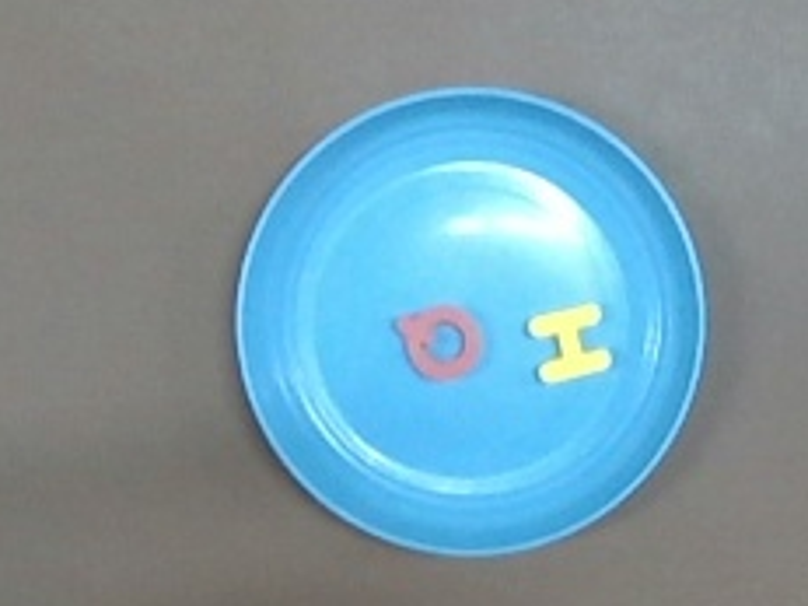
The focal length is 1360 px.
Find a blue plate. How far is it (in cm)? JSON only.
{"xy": [473, 278], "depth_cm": 58.7}
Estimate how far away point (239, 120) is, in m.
0.585
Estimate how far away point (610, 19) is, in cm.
58.2
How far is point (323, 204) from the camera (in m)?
0.577
